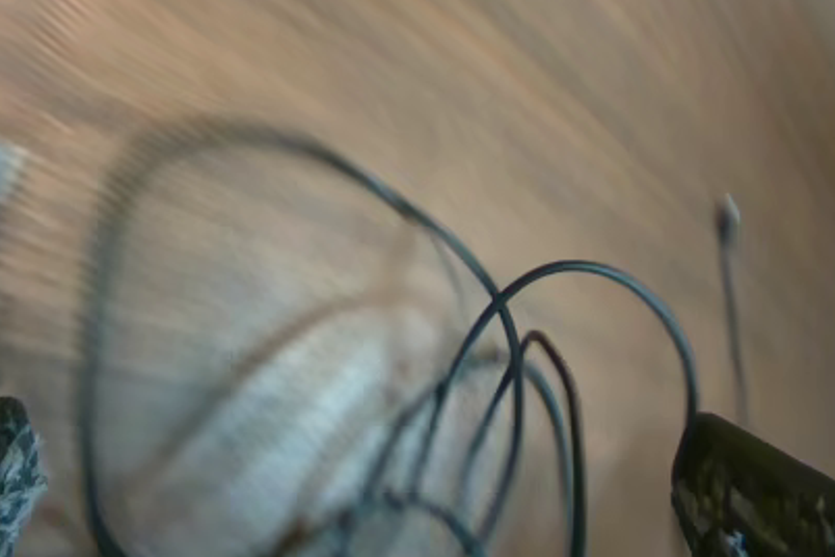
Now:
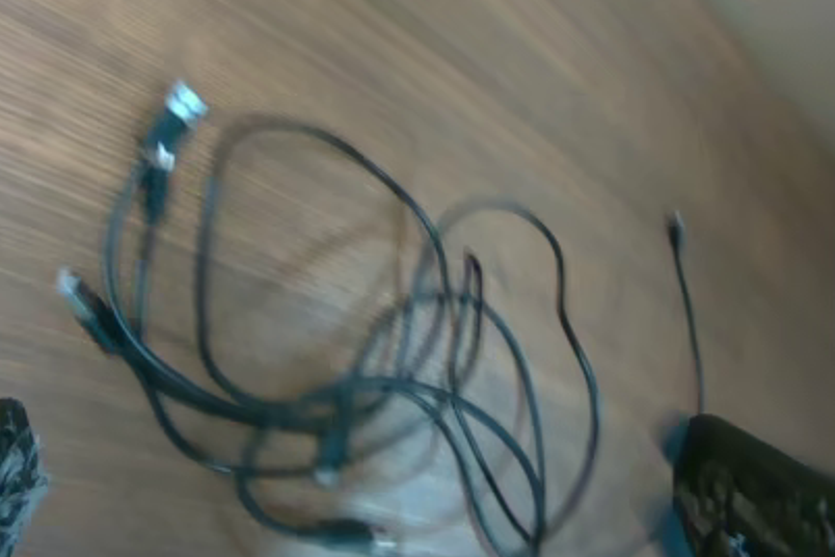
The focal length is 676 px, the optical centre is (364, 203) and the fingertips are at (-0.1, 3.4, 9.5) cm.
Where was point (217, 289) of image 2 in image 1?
[121, 416]
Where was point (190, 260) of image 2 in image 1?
[65, 376]
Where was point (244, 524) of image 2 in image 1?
out of view
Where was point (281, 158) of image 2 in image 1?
[234, 181]
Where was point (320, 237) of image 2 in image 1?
[298, 302]
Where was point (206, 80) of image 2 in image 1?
[96, 50]
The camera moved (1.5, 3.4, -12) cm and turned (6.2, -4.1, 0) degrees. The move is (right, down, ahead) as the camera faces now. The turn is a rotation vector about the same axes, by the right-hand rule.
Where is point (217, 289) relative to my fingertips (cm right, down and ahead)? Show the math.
In image 1: (121, 416)
Lens distortion: small
Corrected for the turn = (121, 416) rotated by (-6.2, 4.1, 0) degrees = (166, 494)
Shift in y = 494 − 289 = 205 px
Pixels from centre = 494 − 203 = 291 px
Depth = (focal length × move down − pixels from centre × move ahead) ÷ shift = (676 × 3.4 − 291 × (-12)) ÷ 205 = (2298.4 − (-3492)) ÷ 205 = 5790.4 ÷ 205 = 28.2 cm
Right of the camera = (x − centre x) × depth ÷ focal length = (217 − 364) × 28.2 ÷ 676 = -6.1 cm
Down from the camera = (y − centre y) × depth ÷ focal length = (289 − 203) × 28.2 ÷ 676 = 3.6 cm
From the fingertips = (right, down, depth) − fingertips = (-6.1, 3.6, 28.2) − (-0.1, 3.4, 9.5) = (-6.0, 0.2, 18.7) cm
Between the fingers? no
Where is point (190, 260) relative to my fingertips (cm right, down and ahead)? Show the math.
In image 1: (65, 376)
Lens distortion: small
Corrected for the turn = (65, 376) rotated by (-6.2, 4.1, 0) degrees = (112, 450)
Shift in y = 450 − 260 = 190 px
Pixels from centre = 450 − 203 = 247 px
Depth = (focal length × move down − pixels from centre × move ahead) ÷ shift = (676 × 3.4 − 247 × (-12)) ÷ 190 = (2298.4 − (-2964)) ÷ 190 = 5262.4 ÷ 190 = 27.7 cm
Right of the camera = (x − centre x) × depth ÷ focal length = (190 − 364) × 27.7 ÷ 676 = -7.1 cm
Down from the camera = (y − centre y) × depth ÷ focal length = (260 − 203) × 27.7 ÷ 676 = 2.3 cm
From the fingertips = (right, down, depth) − fingertips = (-7.1, 2.3, 27.7) − (-0.1, 3.4, 9.5) = (-7.0, -1.1, 18.2) cm
Between the fingers? no
